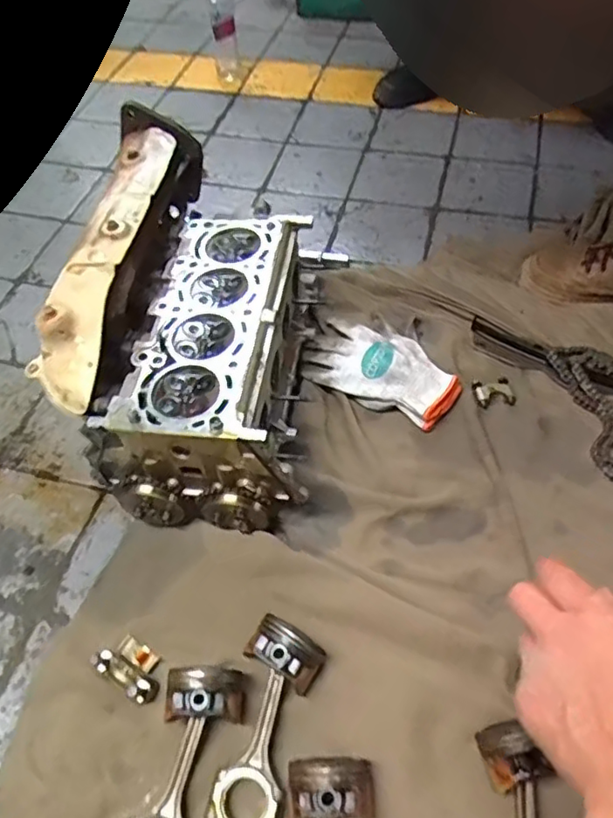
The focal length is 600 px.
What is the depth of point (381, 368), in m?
0.783
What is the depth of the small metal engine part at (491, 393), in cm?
79.2
